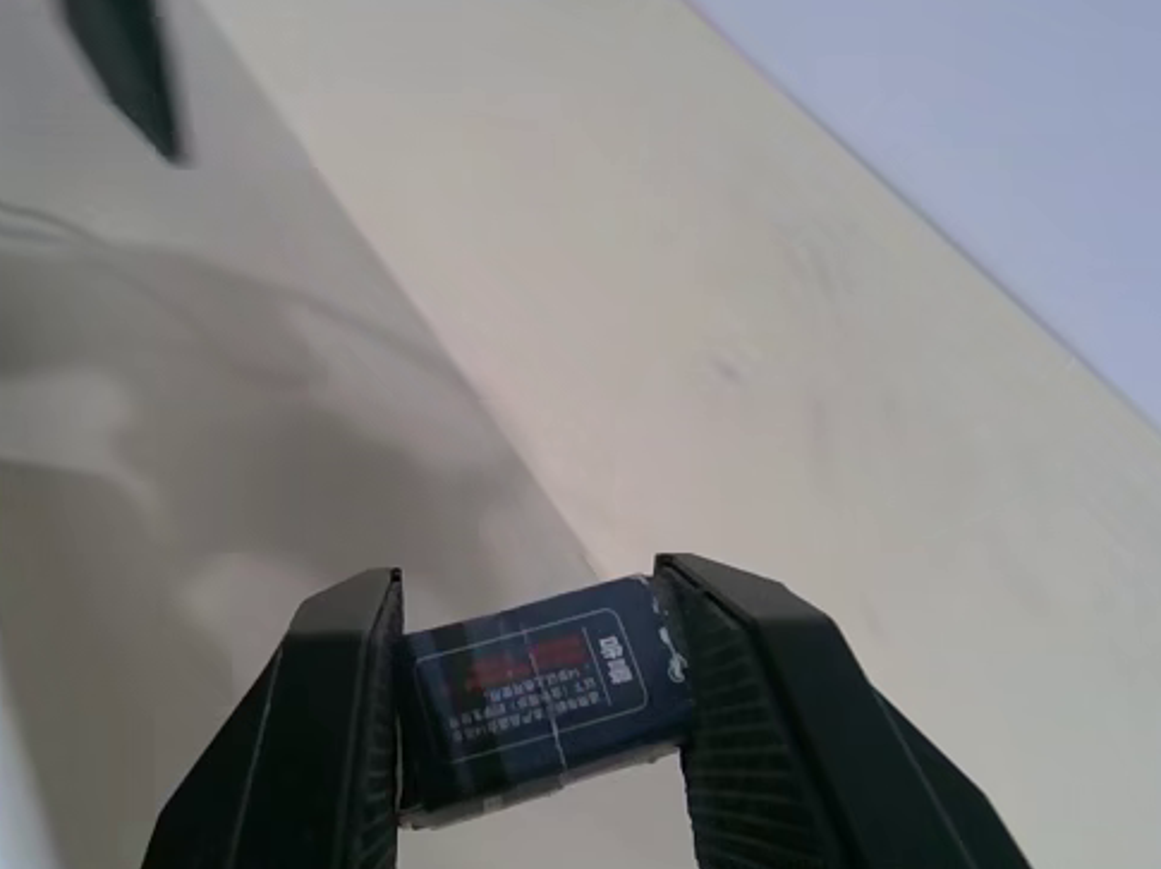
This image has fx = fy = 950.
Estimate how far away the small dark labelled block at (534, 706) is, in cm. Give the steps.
Actual span ~ 1.7 cm
Endpoints: (510, 612), (556, 788)
Span in pixels = sqrt((556 - 510)**2 + (788 - 612)**2) = 182 px
Depth = focal length * actual span / span in pixels = 950 * 1.7 / 182 = 8.9 cm
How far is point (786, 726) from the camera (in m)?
0.067
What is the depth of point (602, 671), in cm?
9.1
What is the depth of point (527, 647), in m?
0.092
